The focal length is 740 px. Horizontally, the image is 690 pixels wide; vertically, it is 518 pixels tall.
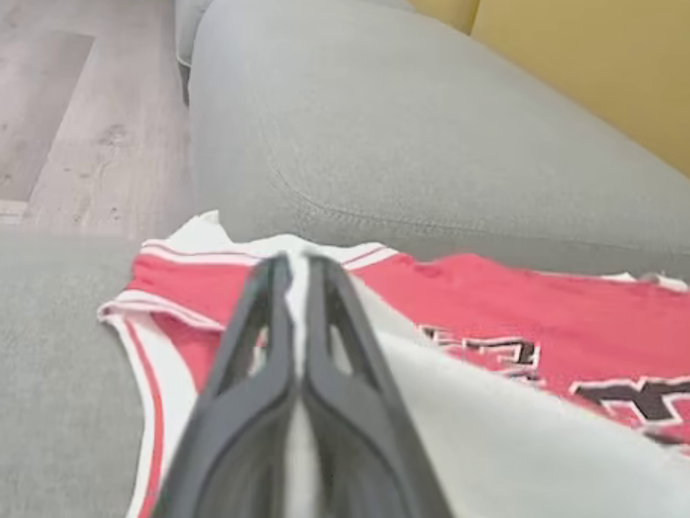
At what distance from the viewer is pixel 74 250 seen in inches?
16.00

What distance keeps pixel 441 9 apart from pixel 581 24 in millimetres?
591

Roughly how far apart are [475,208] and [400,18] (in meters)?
0.83

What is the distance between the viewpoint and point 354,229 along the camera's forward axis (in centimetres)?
63.1

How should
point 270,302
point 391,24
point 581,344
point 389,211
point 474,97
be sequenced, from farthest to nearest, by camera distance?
point 391,24, point 474,97, point 389,211, point 581,344, point 270,302

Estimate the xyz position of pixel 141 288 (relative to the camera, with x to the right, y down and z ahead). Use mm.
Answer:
(-102, 15, 365)

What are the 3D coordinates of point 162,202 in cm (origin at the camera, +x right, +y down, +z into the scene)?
(-33.0, -10.3, 131.5)

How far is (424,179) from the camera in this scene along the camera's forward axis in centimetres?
68.9

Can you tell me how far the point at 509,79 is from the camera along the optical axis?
1.10 metres

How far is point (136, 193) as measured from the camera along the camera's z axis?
1314mm

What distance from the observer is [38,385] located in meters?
0.29

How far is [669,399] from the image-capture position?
367 millimetres

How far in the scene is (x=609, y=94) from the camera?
1169 mm

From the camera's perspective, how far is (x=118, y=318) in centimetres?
34.2

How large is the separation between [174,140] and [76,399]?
1364 millimetres

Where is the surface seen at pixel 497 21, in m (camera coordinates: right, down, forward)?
(0.319, -0.503, 1.572)

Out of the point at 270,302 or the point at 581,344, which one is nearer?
the point at 270,302

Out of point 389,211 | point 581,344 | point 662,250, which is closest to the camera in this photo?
point 581,344

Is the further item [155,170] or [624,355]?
[155,170]

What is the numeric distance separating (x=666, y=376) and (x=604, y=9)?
978mm

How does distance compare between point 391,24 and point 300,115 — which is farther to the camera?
point 391,24

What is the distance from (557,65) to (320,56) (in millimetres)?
538

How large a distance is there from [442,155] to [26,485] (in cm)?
55.4
